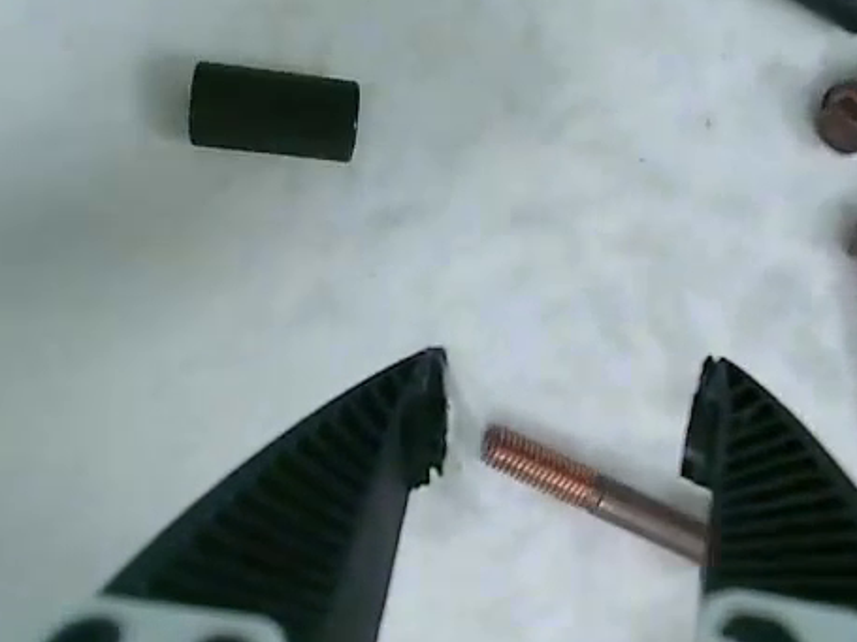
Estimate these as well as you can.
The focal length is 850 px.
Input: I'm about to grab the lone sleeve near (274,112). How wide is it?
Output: Around 1.7 cm.
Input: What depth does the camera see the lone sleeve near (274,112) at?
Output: Around 17.1 cm.
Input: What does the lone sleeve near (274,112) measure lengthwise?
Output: Around 3.3 cm.
